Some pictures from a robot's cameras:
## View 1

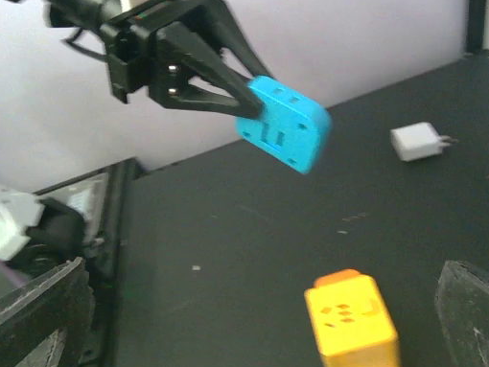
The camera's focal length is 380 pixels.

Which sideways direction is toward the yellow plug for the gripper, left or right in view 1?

Right.

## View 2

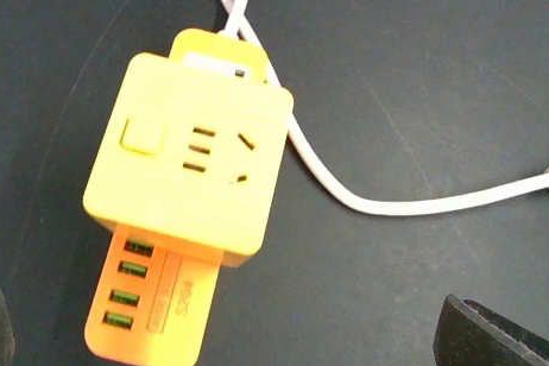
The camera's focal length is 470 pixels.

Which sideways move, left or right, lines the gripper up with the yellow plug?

Left.

